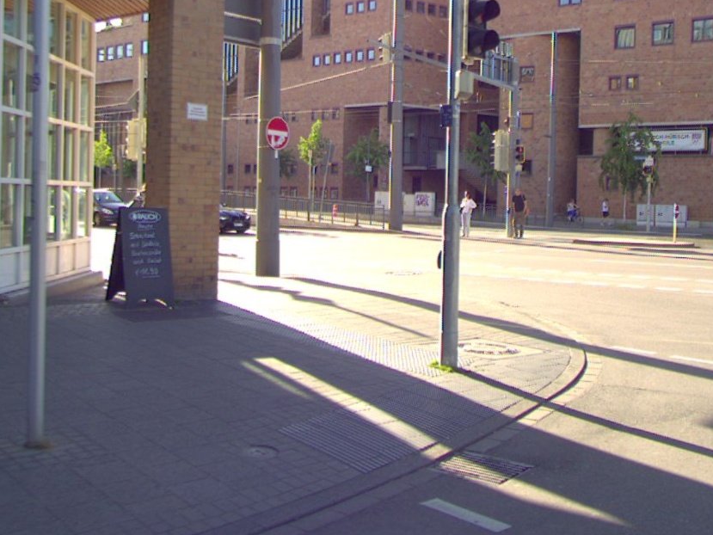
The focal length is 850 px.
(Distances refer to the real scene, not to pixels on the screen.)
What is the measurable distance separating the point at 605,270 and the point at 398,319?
9183 mm

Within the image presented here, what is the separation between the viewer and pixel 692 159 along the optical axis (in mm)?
54789

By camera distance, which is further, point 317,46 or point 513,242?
point 317,46

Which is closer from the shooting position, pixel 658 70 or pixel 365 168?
pixel 658 70

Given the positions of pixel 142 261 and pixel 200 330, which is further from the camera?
pixel 142 261

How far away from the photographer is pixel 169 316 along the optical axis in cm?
946

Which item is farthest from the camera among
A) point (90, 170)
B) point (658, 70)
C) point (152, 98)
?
point (658, 70)

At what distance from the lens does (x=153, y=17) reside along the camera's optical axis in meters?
10.9

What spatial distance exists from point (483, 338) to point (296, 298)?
293 centimetres

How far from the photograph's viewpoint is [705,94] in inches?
2127

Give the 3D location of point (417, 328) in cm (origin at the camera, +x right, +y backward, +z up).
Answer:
(67, -959, -65)

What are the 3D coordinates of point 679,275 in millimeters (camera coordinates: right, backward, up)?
(6355, -16940, -142)

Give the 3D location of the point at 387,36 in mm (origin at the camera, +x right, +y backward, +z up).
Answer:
(955, -25602, 6775)

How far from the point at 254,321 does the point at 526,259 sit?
1242 centimetres

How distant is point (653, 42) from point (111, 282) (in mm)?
52663

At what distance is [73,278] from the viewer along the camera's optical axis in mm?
11682

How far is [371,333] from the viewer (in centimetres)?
905

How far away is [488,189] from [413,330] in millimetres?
63595

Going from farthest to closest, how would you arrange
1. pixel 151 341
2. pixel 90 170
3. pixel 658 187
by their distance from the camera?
pixel 658 187 > pixel 90 170 > pixel 151 341

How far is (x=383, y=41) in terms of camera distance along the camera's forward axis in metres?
25.0

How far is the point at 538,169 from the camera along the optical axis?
202 feet

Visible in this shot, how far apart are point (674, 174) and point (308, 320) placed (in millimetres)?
50996

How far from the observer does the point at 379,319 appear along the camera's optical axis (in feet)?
32.7
